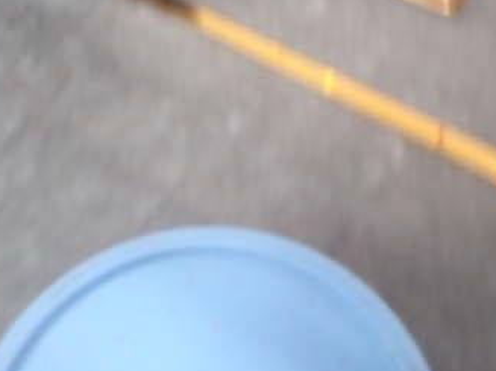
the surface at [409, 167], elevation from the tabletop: 0.0 cm
